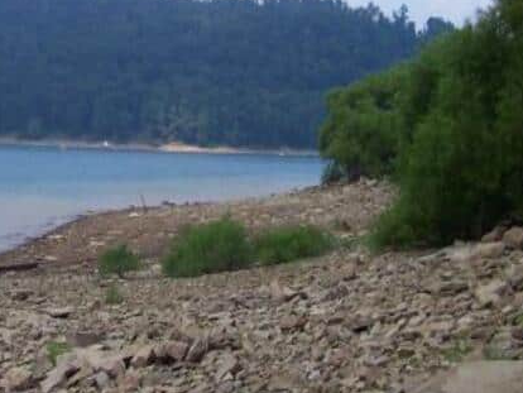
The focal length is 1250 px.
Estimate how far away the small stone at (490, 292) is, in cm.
1054.7
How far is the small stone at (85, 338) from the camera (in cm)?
1276.6
